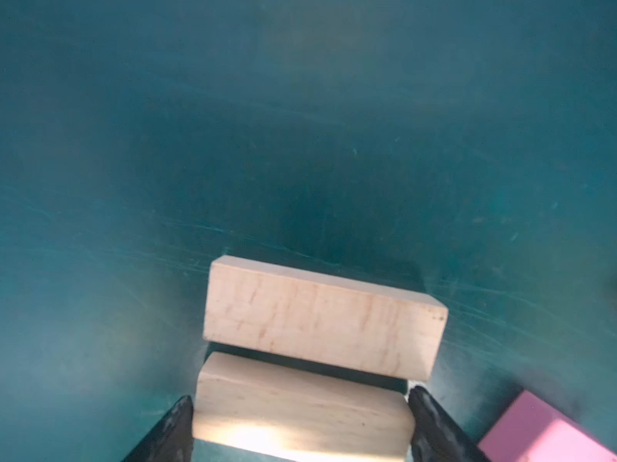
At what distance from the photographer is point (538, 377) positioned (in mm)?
99

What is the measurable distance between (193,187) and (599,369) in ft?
0.537

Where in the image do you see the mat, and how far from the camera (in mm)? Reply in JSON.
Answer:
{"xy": [292, 119], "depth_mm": 90}

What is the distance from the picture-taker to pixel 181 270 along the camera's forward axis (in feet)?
0.312

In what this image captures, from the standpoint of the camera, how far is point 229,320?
0.080m

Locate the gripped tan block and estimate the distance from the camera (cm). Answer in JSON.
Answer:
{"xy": [302, 404], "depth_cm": 8.0}

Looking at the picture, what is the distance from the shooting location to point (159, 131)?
9.1 cm

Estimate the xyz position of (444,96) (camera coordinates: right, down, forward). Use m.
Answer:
(0.044, -0.040, 0.090)

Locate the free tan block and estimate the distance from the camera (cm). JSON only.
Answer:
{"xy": [322, 318], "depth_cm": 7.9}

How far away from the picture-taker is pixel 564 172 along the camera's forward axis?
92mm

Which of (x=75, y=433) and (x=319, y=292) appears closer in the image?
(x=319, y=292)

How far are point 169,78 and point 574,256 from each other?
5.95 inches

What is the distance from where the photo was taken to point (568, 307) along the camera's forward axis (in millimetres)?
97

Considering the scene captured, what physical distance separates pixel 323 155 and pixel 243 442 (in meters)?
0.094

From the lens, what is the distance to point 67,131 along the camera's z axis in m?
0.090

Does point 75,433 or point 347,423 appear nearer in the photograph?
point 347,423

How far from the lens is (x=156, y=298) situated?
0.096 m

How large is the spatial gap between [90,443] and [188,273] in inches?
3.40

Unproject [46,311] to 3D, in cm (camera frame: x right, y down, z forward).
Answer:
(-10.4, 3.0, 9.7)
